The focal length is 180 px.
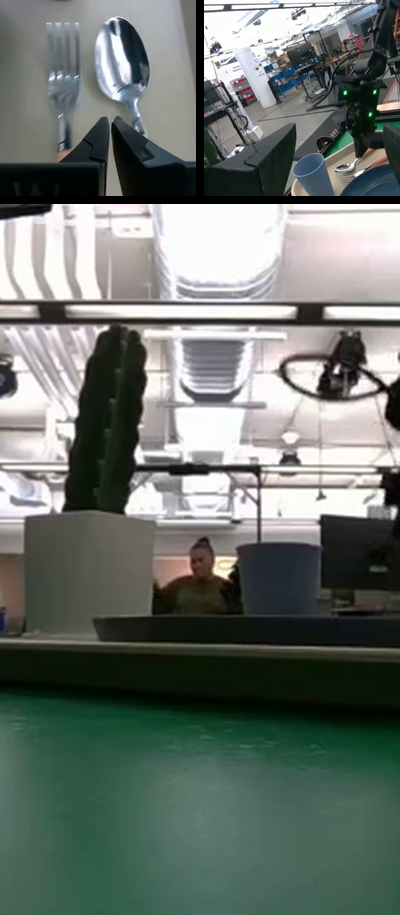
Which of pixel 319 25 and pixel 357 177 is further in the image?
pixel 319 25

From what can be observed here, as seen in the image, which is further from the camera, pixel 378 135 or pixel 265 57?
pixel 265 57

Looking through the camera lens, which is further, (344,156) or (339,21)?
(339,21)

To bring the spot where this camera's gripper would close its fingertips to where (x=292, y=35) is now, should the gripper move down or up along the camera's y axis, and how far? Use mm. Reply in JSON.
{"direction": "up", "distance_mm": 1916}

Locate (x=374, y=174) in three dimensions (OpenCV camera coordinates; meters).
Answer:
(0.197, 0.208, 0.453)

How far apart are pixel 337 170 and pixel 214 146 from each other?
381 millimetres

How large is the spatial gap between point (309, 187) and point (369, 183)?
15.9 cm

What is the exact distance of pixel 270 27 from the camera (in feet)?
17.69

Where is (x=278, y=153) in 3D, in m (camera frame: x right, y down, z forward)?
(-0.010, 0.024, 0.077)

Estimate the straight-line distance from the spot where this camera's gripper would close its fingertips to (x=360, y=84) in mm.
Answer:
356

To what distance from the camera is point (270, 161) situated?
2.73 inches

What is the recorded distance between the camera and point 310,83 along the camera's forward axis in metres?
5.20

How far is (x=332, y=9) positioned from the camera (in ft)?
16.65

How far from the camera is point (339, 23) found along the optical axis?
200.19 inches

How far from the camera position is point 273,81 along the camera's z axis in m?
5.33

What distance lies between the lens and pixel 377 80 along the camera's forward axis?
434 mm

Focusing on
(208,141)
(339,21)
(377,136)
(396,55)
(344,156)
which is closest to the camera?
(208,141)

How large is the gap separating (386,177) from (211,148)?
0.41 metres

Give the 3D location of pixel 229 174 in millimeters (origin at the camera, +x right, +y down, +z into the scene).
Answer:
(-18, 19, 46)

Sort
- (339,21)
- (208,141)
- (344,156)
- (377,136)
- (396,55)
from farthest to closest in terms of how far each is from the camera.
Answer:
(339,21) > (396,55) > (344,156) > (377,136) > (208,141)

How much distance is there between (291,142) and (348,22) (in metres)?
5.55

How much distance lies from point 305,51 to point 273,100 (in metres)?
1.89

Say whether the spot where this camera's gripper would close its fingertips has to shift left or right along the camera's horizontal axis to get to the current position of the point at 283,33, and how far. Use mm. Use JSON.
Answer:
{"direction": "left", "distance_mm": 575}

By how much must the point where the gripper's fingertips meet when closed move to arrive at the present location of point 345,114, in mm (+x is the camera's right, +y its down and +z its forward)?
(92, 23, 345)

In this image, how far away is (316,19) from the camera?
17.191 feet

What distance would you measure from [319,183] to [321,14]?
17.986 ft

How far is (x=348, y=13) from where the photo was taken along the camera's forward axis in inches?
195.27
